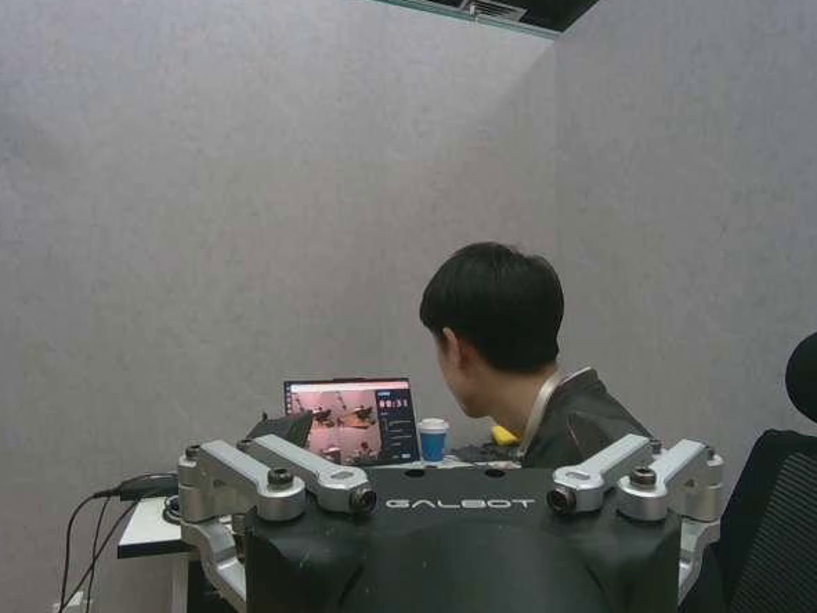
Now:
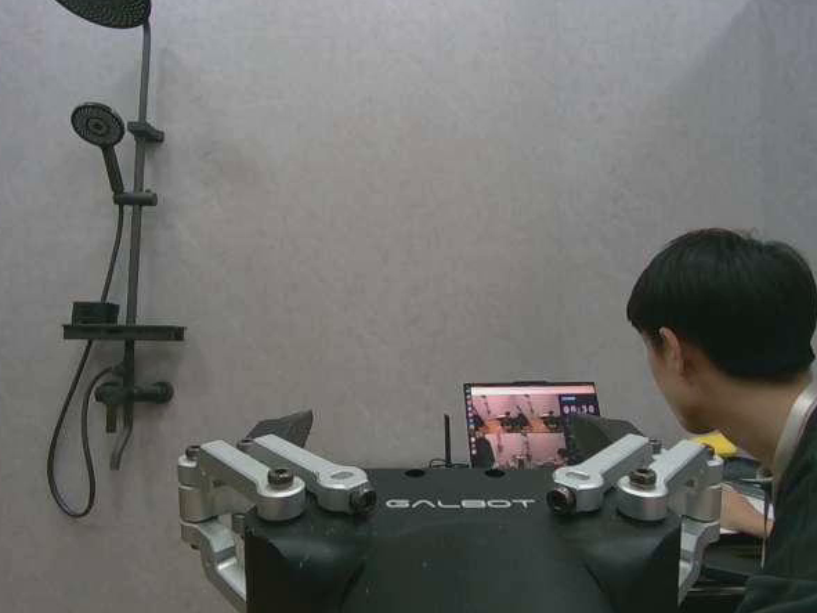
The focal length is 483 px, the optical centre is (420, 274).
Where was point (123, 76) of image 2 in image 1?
out of view
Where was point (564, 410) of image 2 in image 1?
[380, 404]
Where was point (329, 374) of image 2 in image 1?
[137, 371]
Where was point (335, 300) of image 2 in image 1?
[148, 293]
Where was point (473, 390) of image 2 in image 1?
[293, 388]
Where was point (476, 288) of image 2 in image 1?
[304, 286]
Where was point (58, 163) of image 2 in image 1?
out of view
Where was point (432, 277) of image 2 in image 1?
[258, 273]
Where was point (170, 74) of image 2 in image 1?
out of view
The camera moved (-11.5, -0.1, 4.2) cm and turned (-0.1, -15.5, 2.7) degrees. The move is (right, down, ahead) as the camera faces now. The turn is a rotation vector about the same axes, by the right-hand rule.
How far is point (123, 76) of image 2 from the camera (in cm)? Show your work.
In image 1: out of view, so can't triangulate
Depth ≈ 137.2 cm
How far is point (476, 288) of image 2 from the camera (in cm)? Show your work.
In image 1: (304, 286)
Lens distortion: small
With the camera's turn undone = (304, 286) rotated by (0.1, 15.5, -2.7) degrees = (437, 287)
Shift in x = 437 - 476 = -39 px
Pixels from centre = 437 - 420 = 17 px
Depth = (focal length × move right - pixels from centre × move ahead) / shift = (483 × (-11.5) - 17 × 4.2) / (-39) = (-5554.5 - 71.4) / (-39) = -5625.9 / (-39) = 144.3 cm
